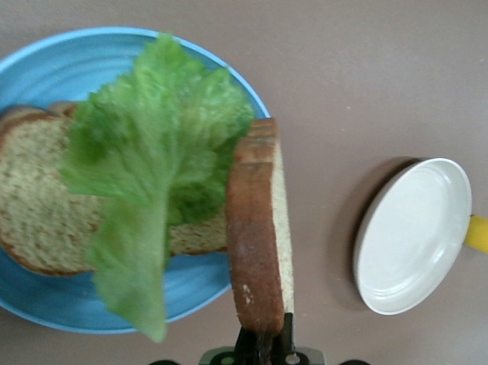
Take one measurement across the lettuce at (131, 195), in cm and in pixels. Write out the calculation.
Actual size ~ 14.3 cm
Edges: (94, 282), (193, 56)
Size in the image = sqrt((193 - 94)**2 + (282 - 56)**2) = 247 px
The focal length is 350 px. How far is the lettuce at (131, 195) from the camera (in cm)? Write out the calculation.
Distance = focal length * actual size / size in the image = 350 * 14.3 / 247 = 20.3 cm
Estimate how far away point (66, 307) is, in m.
0.23
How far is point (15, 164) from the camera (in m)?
0.19
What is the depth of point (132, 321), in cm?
19.5
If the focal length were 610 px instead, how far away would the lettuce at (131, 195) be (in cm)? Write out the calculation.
Distance = focal length * actual size / size in the image = 610 * 14.3 / 247 = 35.3 cm
